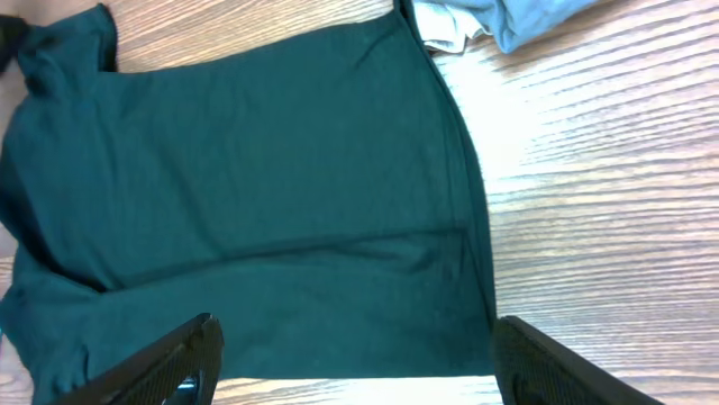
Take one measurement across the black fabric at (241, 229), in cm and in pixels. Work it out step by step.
Actual size ≈ 32.4 cm
Endpoints: (230, 57), (251, 376)
Size in pixels = √((251 - 230)² + (376 - 57)²) = 320 px
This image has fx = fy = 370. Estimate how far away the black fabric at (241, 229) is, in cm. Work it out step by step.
Depth = focal length · actual size / size in pixels = 370 · 32.4 / 320 = 37.5 cm
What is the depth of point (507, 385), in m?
0.09
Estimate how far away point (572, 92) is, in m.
0.28
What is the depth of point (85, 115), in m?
0.42
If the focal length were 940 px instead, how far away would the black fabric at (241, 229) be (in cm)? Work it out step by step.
Depth = focal length · actual size / size in pixels = 940 · 32.4 / 320 = 95.2 cm
